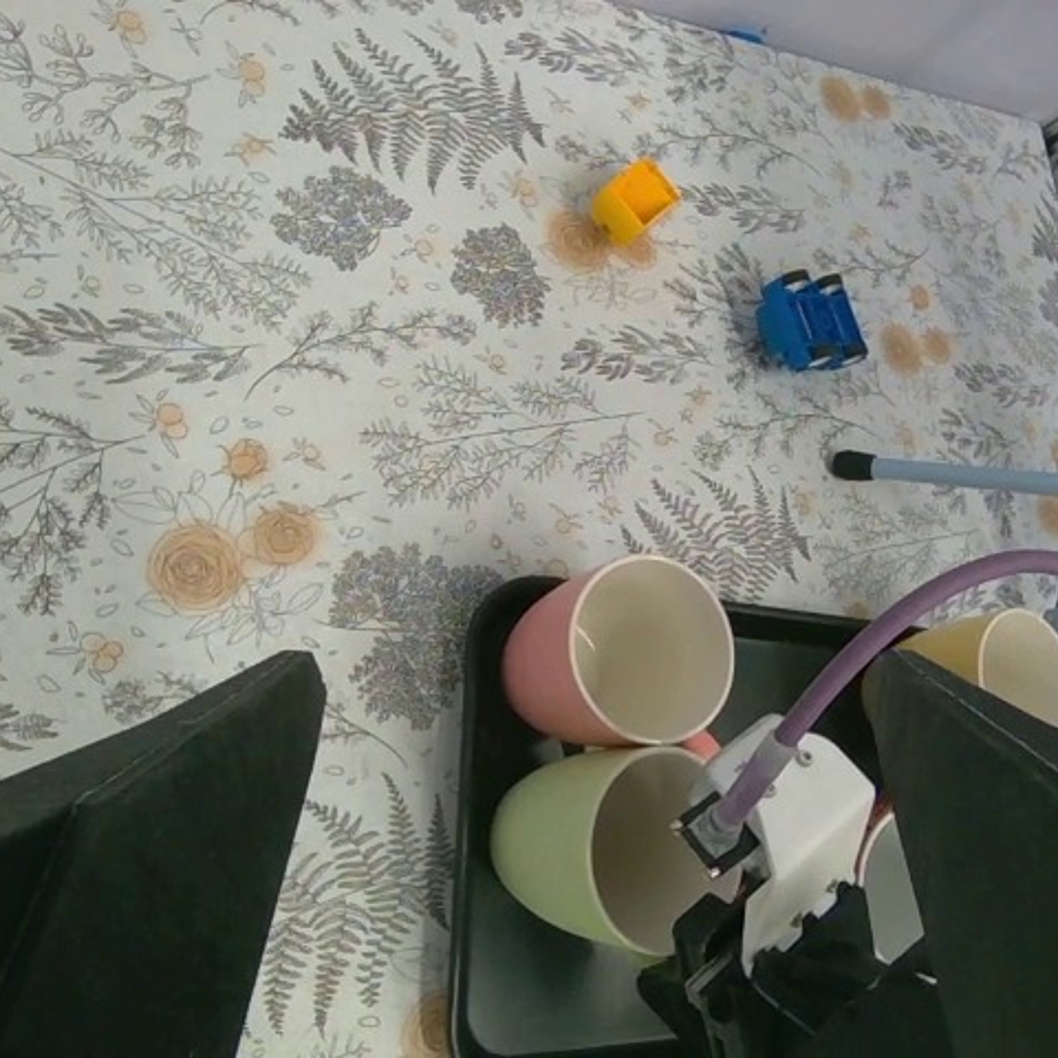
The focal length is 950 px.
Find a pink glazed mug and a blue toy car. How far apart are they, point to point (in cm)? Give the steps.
Pink glazed mug: pixel (620, 644), depth ≈ 46.7 cm
Blue toy car: pixel (807, 320), depth ≈ 59.4 cm
Gap across the image ≈ 22.3 cm
Depth gap = 59.4 - 46.7 = 12.7 cm
Straight-line distance = √(gap across the image² + depth gap²) = √(22.3² + 12.7²) = 25.7 cm
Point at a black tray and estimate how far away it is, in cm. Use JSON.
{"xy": [543, 990], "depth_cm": 45.1}
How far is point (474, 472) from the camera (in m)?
0.50
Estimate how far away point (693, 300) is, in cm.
59.8
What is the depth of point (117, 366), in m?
0.42
